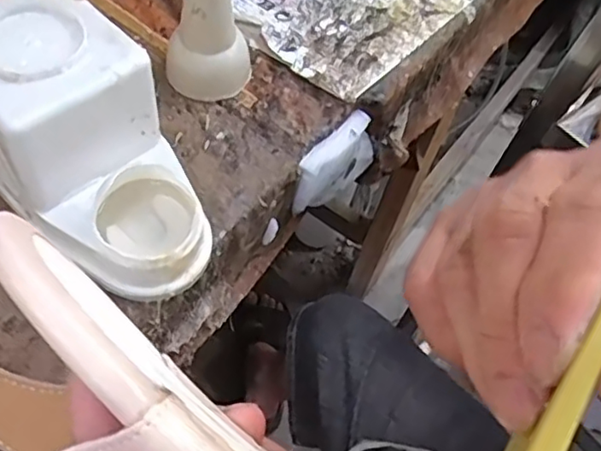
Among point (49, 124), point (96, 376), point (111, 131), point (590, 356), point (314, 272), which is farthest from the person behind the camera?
point (314, 272)

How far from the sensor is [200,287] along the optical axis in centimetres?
45.5

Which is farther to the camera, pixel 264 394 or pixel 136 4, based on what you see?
pixel 264 394

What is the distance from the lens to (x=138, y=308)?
1.326ft

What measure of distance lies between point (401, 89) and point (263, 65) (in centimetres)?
12.2

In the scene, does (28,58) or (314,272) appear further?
(314,272)

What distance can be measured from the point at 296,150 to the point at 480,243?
343 millimetres

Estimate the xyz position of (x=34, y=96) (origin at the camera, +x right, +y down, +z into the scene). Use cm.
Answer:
(-15.2, -7.4, 34.6)

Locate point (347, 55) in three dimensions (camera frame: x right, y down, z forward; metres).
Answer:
(0.041, -0.148, 0.543)

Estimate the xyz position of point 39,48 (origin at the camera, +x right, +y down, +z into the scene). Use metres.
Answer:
(-0.157, -0.107, 0.364)

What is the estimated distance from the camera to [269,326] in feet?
3.593

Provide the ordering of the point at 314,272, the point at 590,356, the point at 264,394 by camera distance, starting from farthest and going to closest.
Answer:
the point at 314,272, the point at 264,394, the point at 590,356

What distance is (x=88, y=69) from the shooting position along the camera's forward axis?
362 mm

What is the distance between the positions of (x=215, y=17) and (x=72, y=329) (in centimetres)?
38.6

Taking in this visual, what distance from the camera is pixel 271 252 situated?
0.553m

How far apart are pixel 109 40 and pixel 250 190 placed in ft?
0.489

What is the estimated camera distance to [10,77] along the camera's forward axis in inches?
13.70

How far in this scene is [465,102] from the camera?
1512mm

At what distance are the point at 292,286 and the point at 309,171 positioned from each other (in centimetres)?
72.1

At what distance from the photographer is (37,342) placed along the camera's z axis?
1.252 feet

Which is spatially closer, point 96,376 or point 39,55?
point 96,376

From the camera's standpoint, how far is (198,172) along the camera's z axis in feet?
1.538

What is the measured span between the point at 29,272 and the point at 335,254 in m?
1.142
